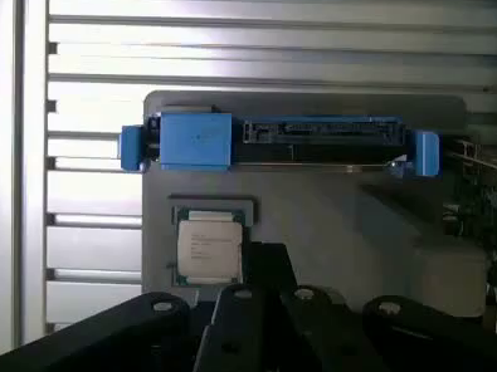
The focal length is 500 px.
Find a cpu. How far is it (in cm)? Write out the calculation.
Location: (208, 249)
Opposite edges: (210, 220), (210, 284)
Span in pixels = 284 − 220 = 64 px
Real span ≈ 4.2 cm
Depth = focal length × real span ÷ span in pixels = 500 × 4.2 ÷ 64 = 32.8 cm
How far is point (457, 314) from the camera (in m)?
0.196
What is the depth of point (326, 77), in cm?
33.7
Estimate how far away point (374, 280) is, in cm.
33.3
